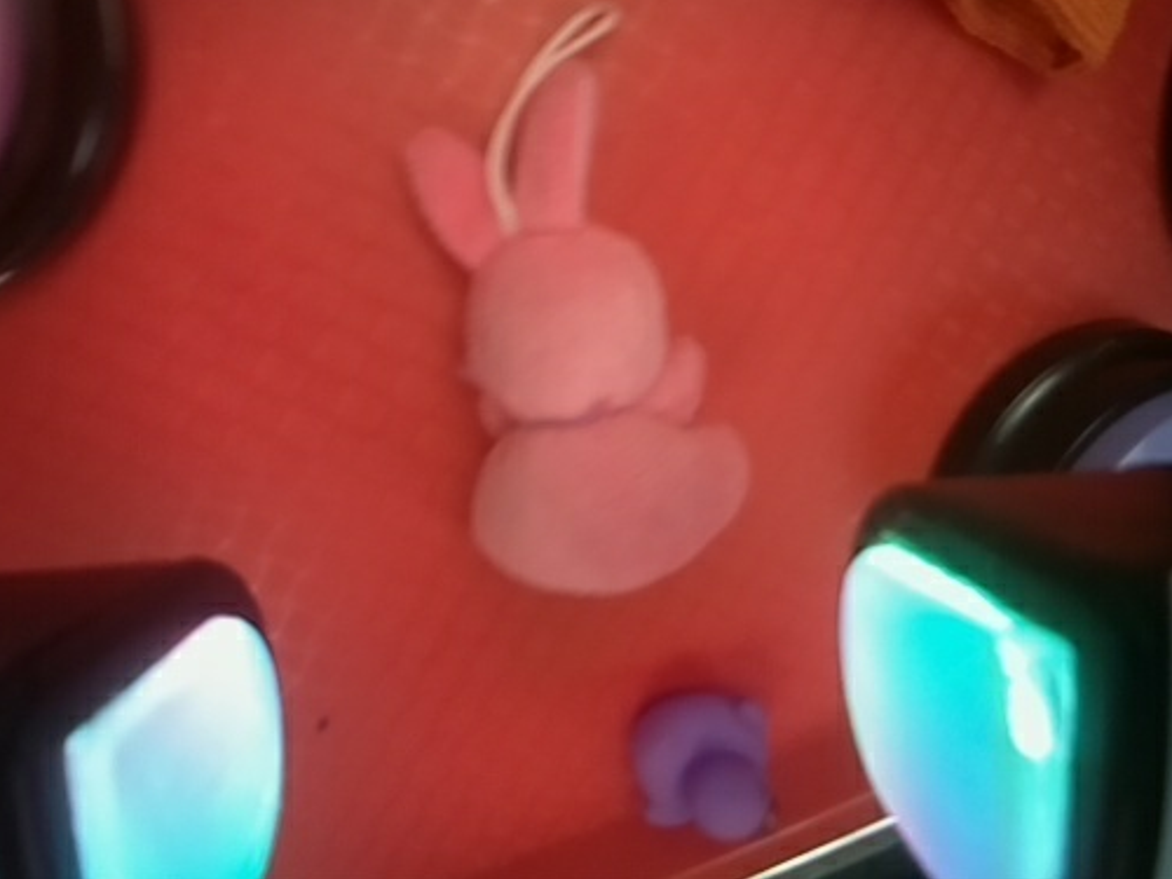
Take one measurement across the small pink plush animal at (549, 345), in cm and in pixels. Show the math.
Physical size ≈ 7.8 cm
Endpoints: (468, 144), (646, 583)
Size in the image = √((646 − 468)² + (583 − 144)²) = 474 px
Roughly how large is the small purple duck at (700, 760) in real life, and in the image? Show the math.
Physical size ≈ 2.9 cm
Endpoints: (695, 692), (707, 834)
Size in the image = √((707 − 695)² + (834 − 692)²) = 143 px
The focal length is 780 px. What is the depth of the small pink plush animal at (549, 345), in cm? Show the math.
Distance = focal length × physical size / size in the image = 780 × 7.8 / 474 = 12.8 cm
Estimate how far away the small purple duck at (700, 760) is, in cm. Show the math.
Distance = focal length × physical size / size in the image = 780 × 2.9 / 143 = 15.8 cm
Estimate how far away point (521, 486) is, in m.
0.12
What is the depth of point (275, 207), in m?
0.13
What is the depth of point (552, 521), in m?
0.12
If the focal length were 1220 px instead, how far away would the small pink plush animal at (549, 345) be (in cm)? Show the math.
Distance = focal length × physical size / size in the image = 1220 × 7.8 / 474 = 20.1 cm
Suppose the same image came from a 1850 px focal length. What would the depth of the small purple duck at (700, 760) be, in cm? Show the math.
Distance = focal length × physical size / size in the image = 1850 × 2.9 / 143 = 37.5 cm
